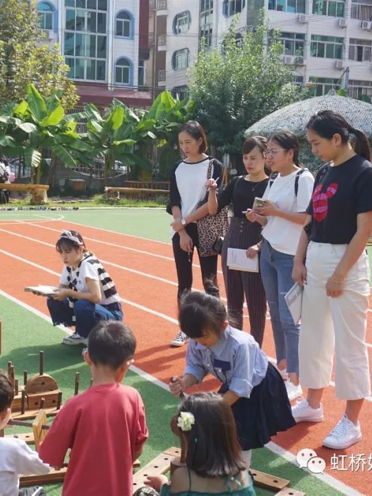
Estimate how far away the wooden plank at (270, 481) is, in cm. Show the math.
Edges: (250, 471), (289, 484)
Real size ≈ 22.6 cm
Apparent size = √((289 - 250)² + (484 - 471)²) = 41 px
Focal length ≈ 720 px
Distance = focal length × real size / apparent size = 720 × 22.6 / 41 = 396.9 cm
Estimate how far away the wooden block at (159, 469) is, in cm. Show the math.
Edges: (132, 485), (180, 451)
Real size ≈ 33.0 cm
Apparent size = √((180 - 132)² + (485 - 451)²) = 59 px
Distance = focal length × real size / apparent size = 720 × 33.0 / 59 = 402.7 cm
